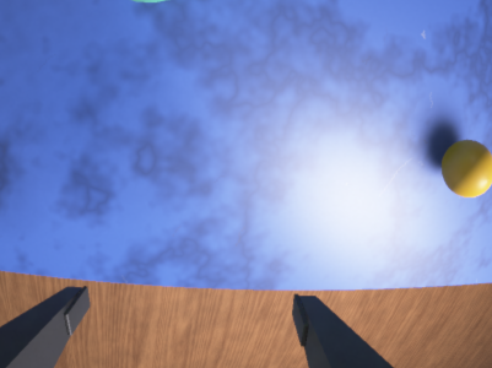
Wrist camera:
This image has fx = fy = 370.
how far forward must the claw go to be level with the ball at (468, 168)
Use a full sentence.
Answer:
The approach-axis offset between the TCP and the ball at (468, 168) is 4.0 cm.
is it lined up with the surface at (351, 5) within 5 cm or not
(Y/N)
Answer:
N.
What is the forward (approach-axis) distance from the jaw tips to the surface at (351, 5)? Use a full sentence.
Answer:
The forward offset of the surface at (351, 5) from the gripper's fingertips along the approach axis is 3.6 cm.
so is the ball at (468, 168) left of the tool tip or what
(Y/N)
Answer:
N.
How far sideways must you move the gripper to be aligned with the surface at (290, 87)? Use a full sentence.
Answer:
The left/right displacement of the surface at (290, 87) relative to the tool tip is 3.7 cm to the right.
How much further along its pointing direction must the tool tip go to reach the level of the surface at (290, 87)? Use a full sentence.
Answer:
Projected onto the approach axis, the distance from the fingertips to the surface at (290, 87) comes to 3.8 cm.
